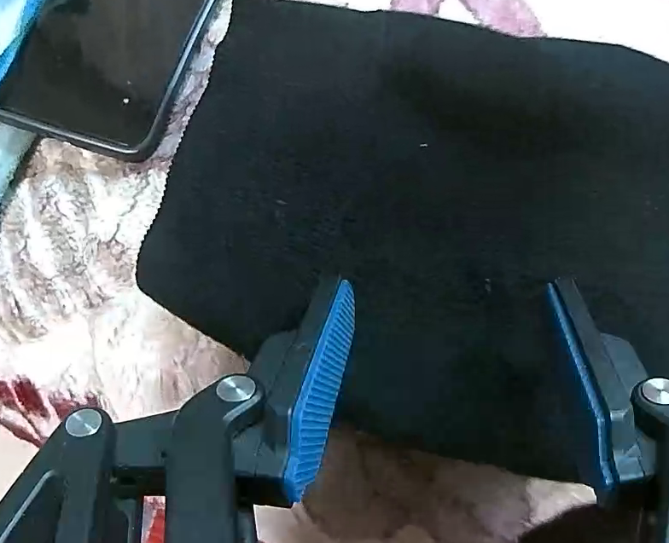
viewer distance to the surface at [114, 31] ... 7.1in.
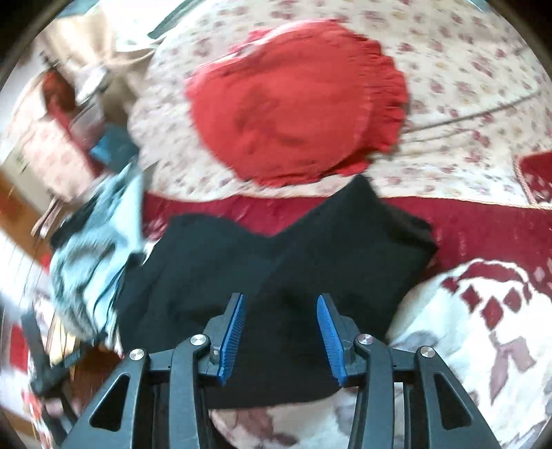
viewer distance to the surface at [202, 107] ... 13.3in.
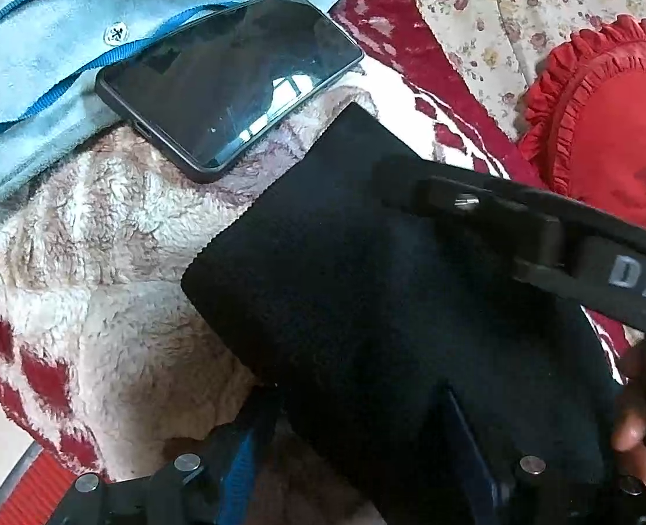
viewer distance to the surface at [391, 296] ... 4.3in.
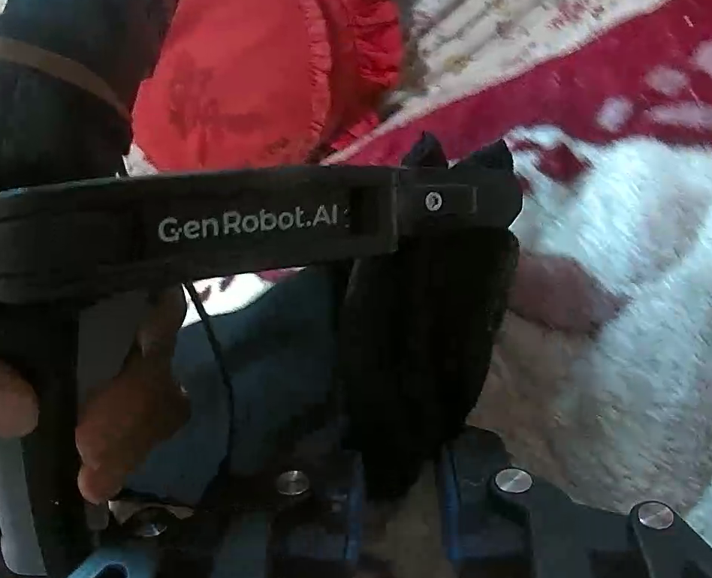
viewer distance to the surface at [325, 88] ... 17.2in.
